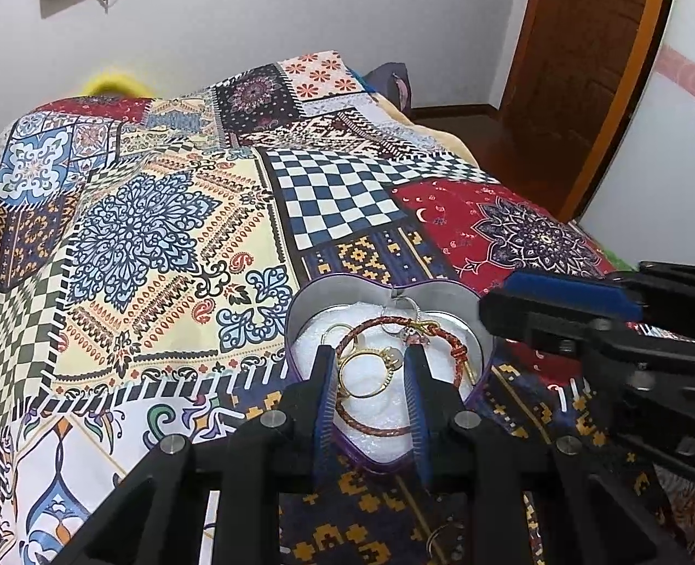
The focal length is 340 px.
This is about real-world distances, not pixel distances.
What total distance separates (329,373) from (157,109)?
2.108 feet

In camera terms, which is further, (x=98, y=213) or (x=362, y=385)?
(x=98, y=213)

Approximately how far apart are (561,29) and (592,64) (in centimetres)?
27.5

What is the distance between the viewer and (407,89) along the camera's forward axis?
3.947 feet

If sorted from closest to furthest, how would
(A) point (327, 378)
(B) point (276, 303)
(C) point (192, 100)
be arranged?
(A) point (327, 378)
(B) point (276, 303)
(C) point (192, 100)

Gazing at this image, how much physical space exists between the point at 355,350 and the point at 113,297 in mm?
158

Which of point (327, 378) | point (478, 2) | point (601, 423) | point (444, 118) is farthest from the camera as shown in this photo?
point (444, 118)

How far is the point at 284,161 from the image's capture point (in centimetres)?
28.1

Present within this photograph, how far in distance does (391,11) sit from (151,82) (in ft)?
3.422

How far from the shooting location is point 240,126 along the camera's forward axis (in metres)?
0.504

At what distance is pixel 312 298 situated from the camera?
0.559ft

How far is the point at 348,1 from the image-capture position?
102.2cm

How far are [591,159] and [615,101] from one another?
231mm

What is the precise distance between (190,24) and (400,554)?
4.582 feet

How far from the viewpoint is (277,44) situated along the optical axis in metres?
1.066

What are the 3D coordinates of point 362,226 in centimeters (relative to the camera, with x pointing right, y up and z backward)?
(1.0, 4.1, -24.0)

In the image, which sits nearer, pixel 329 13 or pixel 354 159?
pixel 354 159

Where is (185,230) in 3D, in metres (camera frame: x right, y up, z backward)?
(-0.115, 0.036, -0.217)

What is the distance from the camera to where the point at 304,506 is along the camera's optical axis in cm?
12.7

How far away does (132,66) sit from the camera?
844 millimetres

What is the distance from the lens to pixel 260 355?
0.589ft

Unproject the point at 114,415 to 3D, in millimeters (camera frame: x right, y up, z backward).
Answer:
(-121, -68, -132)

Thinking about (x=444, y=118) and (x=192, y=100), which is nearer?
(x=192, y=100)
